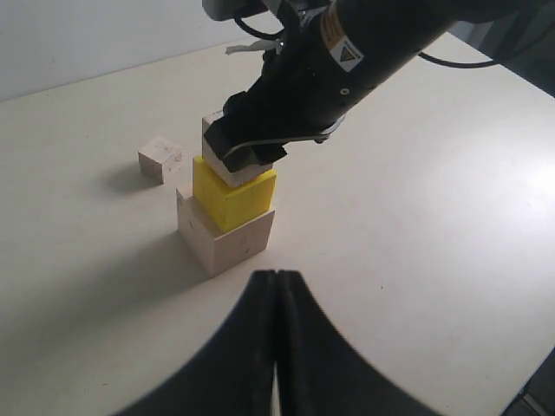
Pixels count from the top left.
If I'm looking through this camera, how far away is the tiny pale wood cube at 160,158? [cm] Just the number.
54.8
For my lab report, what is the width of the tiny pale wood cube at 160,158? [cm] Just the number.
5.4
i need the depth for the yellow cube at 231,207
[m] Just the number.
0.411
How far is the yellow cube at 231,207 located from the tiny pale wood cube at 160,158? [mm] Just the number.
182
